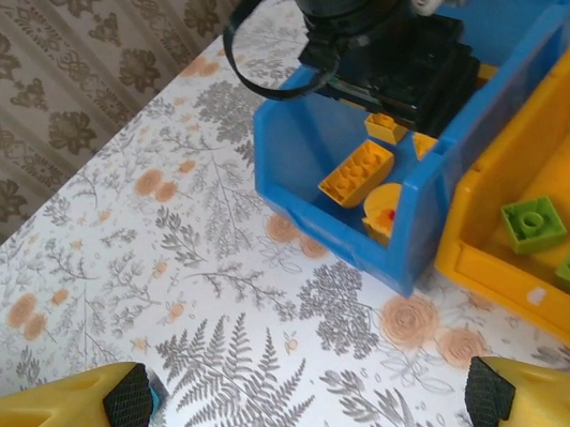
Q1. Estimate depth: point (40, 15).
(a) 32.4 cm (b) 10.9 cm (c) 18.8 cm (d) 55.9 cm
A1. d

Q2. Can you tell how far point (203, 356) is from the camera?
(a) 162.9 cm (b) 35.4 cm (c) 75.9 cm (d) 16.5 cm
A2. b

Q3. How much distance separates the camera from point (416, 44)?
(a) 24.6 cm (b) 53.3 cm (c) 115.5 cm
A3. a

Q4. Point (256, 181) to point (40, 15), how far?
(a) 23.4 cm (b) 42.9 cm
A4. b

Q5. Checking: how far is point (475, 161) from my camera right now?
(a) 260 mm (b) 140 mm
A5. a

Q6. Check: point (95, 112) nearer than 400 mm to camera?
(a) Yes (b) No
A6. b

